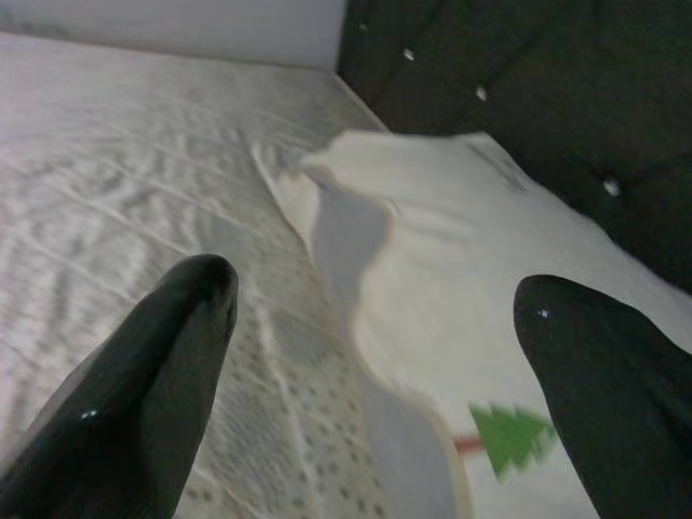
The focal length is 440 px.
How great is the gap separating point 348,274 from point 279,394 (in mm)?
126

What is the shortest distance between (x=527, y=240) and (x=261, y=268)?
1.005 feet

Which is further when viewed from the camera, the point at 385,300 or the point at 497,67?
the point at 497,67

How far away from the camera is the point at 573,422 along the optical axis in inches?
3.11

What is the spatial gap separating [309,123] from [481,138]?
41.9 centimetres

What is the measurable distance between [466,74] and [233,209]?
1.451 feet

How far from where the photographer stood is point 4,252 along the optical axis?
18.25 inches

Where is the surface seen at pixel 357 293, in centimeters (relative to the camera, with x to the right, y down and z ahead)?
(0.6, 2.8, 37.6)

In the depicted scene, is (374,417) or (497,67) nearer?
(374,417)

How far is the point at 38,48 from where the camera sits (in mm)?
973

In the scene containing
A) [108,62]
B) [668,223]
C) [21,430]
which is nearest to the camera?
[21,430]

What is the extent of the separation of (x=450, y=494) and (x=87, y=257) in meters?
0.439

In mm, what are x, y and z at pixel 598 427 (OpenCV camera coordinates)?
(40, 27, 72)

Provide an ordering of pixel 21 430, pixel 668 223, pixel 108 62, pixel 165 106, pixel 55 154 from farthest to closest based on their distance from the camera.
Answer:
pixel 108 62 > pixel 165 106 > pixel 55 154 > pixel 668 223 > pixel 21 430

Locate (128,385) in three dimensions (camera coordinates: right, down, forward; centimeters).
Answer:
(-3.0, 1.7, 5.9)

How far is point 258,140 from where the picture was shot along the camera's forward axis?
0.822 metres

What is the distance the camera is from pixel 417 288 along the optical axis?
34.3cm

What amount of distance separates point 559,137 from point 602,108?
0.210ft

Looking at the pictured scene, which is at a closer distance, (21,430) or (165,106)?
(21,430)

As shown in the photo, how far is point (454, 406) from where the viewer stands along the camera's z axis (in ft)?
0.906

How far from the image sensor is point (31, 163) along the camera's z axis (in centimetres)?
60.6

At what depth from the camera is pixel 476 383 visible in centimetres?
28.0

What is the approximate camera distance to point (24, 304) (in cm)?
41.6
